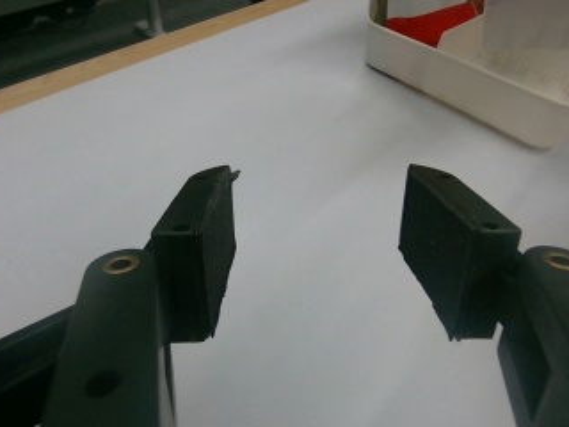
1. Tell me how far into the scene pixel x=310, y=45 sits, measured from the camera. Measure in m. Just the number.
0.449
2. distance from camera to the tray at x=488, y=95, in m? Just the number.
0.335
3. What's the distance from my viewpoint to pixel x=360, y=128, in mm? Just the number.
349
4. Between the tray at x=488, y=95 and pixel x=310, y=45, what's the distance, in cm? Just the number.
21.0
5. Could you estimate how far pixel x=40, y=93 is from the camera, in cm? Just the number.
37.4
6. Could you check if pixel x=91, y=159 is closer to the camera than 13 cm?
No.
